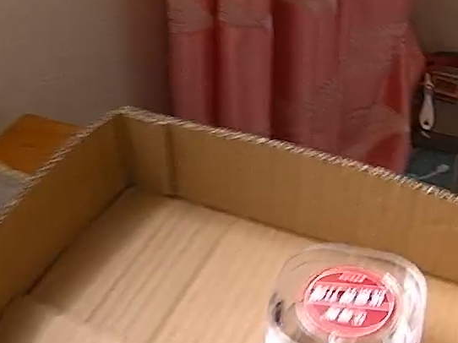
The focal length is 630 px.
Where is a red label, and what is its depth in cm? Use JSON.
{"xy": [346, 329], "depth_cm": 28.2}
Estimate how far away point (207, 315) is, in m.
0.336
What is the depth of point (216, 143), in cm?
35.8
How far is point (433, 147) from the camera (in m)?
1.126
